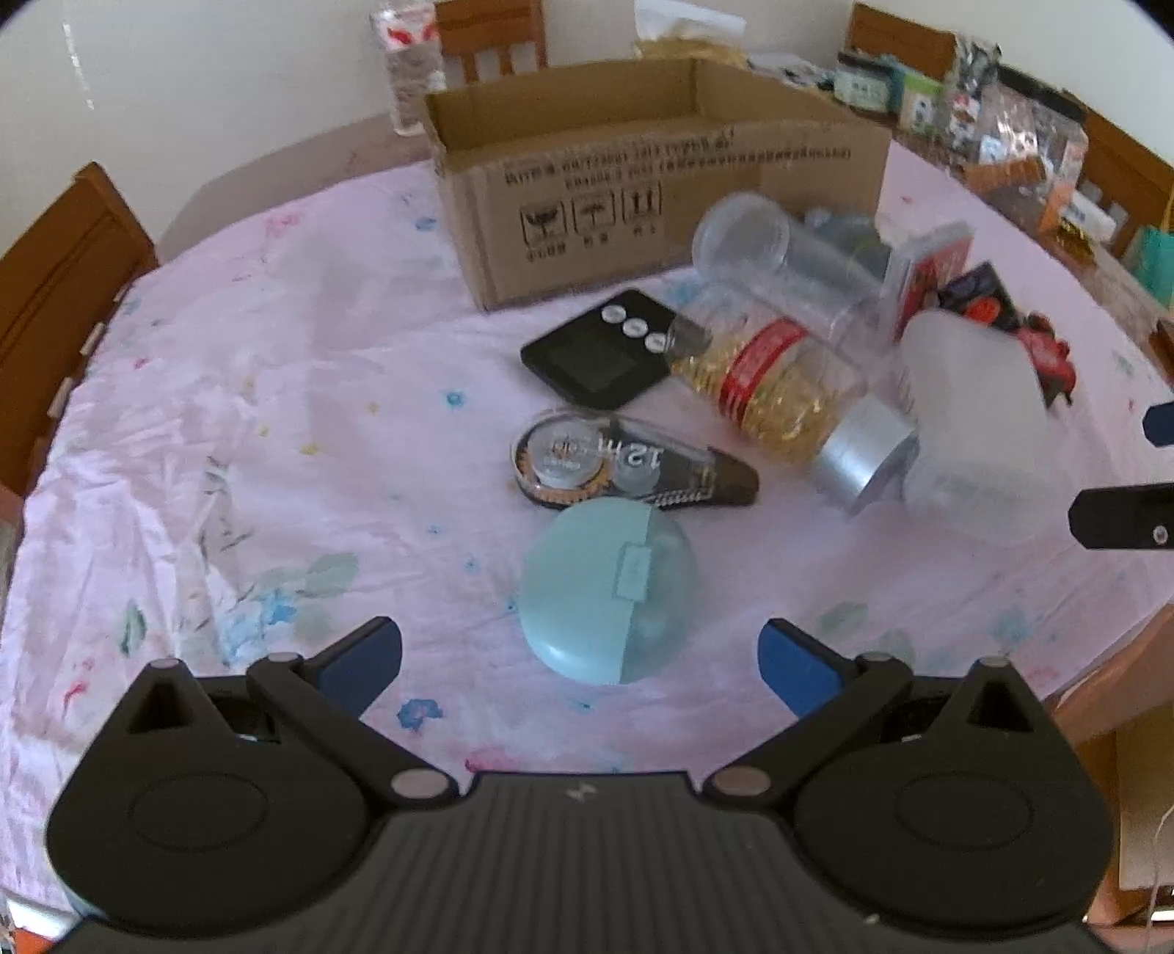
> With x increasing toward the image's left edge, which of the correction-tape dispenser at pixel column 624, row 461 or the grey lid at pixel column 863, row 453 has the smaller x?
the grey lid
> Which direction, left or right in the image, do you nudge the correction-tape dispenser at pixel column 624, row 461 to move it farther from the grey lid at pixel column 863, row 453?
left
